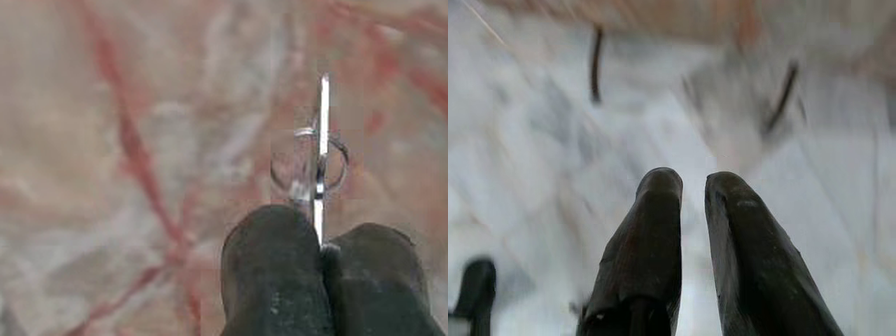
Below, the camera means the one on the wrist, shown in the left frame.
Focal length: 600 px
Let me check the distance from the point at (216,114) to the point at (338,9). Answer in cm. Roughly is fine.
12

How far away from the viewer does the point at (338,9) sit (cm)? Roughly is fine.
46

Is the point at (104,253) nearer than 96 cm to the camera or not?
Yes.

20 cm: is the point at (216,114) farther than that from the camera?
Yes.

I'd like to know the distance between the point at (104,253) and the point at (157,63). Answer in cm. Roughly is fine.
17

